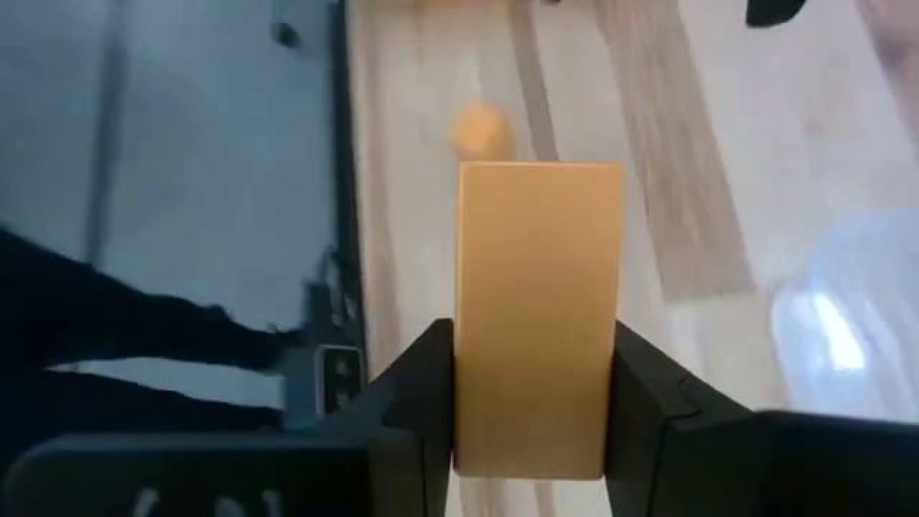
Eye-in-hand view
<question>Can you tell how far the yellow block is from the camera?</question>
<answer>I'd say 9.1 cm.</answer>
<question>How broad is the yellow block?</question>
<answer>Roughly 3.1 cm.</answer>
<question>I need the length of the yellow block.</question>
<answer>I make the yellow block about 6.2 cm.</answer>
